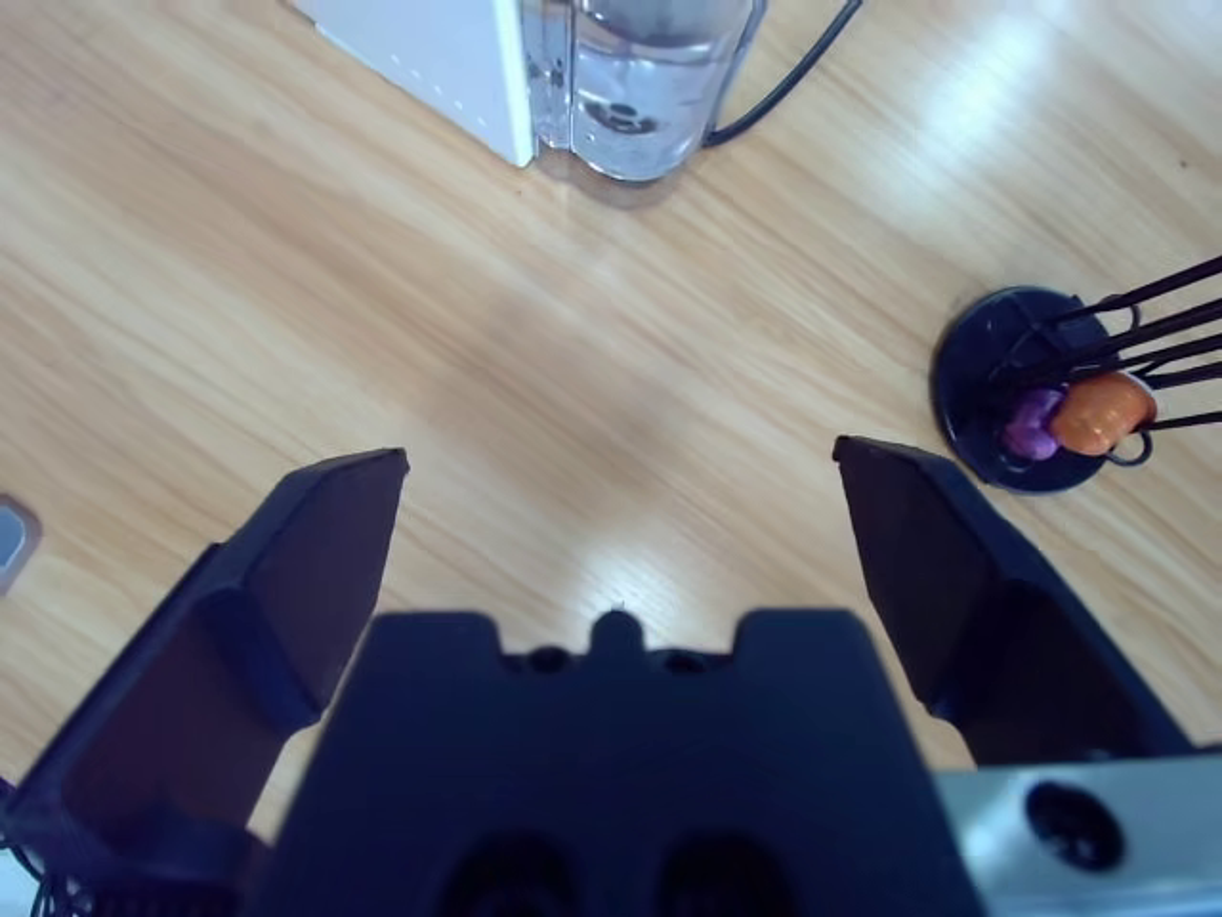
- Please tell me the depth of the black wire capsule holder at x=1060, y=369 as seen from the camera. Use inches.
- 9.9 inches
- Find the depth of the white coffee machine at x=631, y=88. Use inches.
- 8.2 inches
